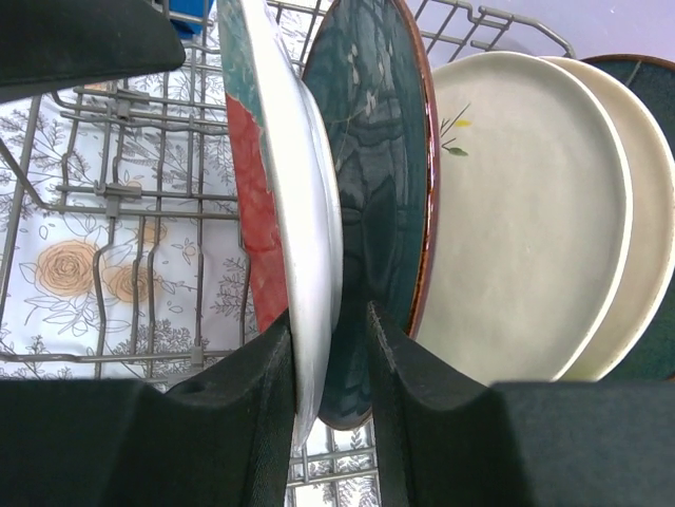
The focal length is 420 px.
Who's farther from the camera here, pixel 514,163 or pixel 171,288?
pixel 171,288
what depth is pixel 407,221 at
(in inches) Roughly is fine.
5
Kindly provide the distance between pixel 171,288 and pixel 580,340. (in inches) Roughly is fine.
10
Am I right that pixel 580,340 is closer to the camera than pixel 310,415, or not?
No
Find the distance between pixel 567,301 and the camera. (in inches) Roughly is fine.
7
What depth would a depth sensor at the camera report for pixel 477,171? (in inches) Roughly is fine.
9
How far from pixel 310,415 is pixel 477,171? (in inches) Roughly is fine.
6
